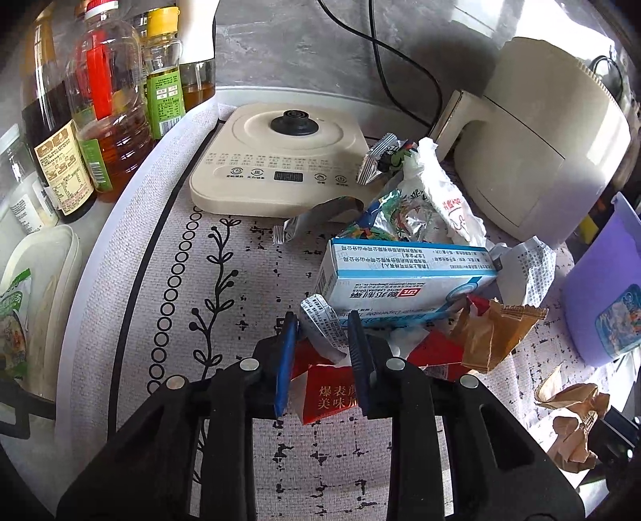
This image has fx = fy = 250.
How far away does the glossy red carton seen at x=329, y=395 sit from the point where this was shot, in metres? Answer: Somewhere near 0.112 metres.
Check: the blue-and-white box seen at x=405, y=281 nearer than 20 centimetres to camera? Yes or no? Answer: Yes.
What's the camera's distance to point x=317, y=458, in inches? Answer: Somewhere near 4.0 inches.
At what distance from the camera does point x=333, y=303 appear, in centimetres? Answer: 11.6 centimetres from the camera.
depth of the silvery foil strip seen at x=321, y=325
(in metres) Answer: Approximately 0.109 metres.
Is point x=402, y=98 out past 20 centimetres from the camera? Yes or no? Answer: Yes.
